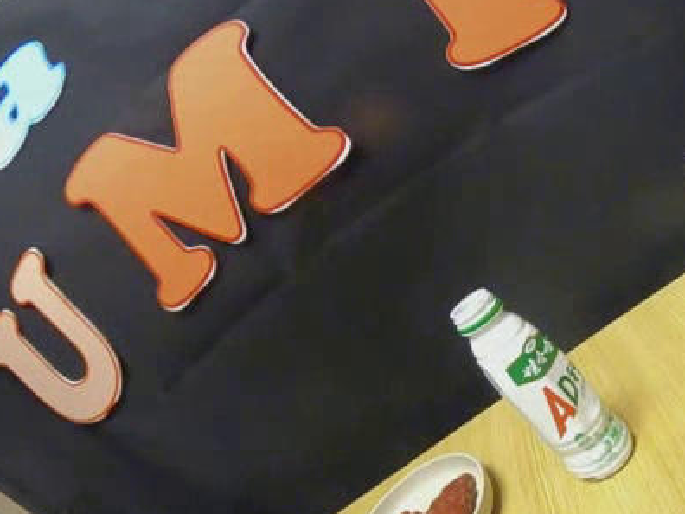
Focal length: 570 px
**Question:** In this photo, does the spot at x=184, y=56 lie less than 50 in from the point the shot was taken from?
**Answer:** Yes.

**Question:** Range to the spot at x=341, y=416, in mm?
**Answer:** 814

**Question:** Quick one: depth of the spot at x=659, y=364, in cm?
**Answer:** 45.4

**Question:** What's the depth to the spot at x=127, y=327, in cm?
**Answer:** 84.6

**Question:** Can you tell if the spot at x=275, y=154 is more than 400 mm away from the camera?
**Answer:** Yes.

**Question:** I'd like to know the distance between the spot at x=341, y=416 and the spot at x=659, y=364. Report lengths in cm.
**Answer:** 49.8

